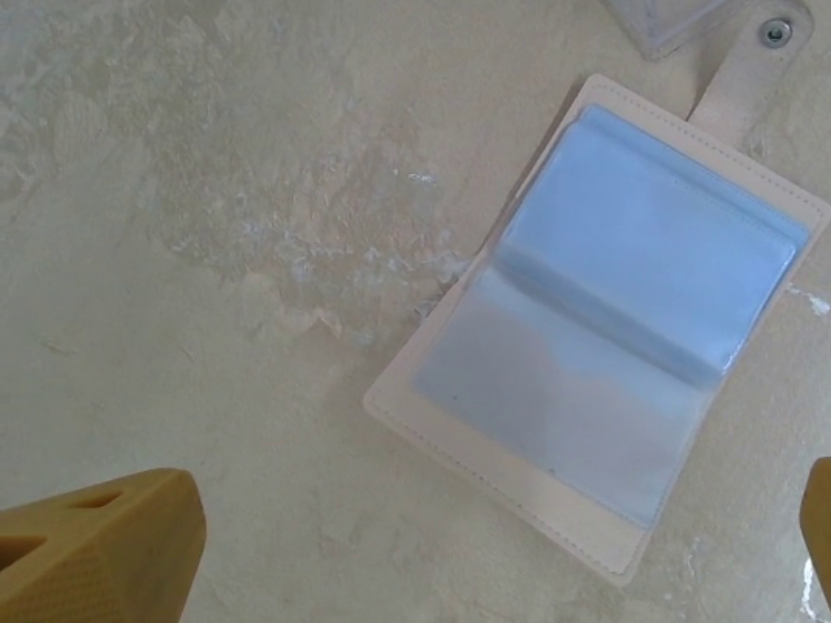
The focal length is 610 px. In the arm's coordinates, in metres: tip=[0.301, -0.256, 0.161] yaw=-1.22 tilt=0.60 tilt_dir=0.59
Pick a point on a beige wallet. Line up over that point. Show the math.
Beige wallet: at (598, 535)
Going straight down, the gripper lands at: (554, 403)
Error right in the picture ≈ 0.016 m
Error up in the picture ≈ -0.049 m
Picture right, in the arm's axes = (cos(yaw), sin(yaw)) = (cos(-1.22), sin(-1.22)) = (0.344, -0.939)
Picture up, in the arm's axes = (-sin(yaw), cos(yaw)) = (0.939, 0.344)
Move = error right × picture right + error up × picture up = 0.016 × (0.344, -0.939) + (-0.049) × (0.939, 0.344) = (-0.041, -0.032) m
New position = tip + move = (0.301, -0.256) + (-0.041, -0.032) = (0.260, -0.288) m
Distance to move = √((-0.041)² + (-0.032)²) = 0.052 m
Lined up before the move (within 0.02 m)? 0.052 ≥ 0.02, so no
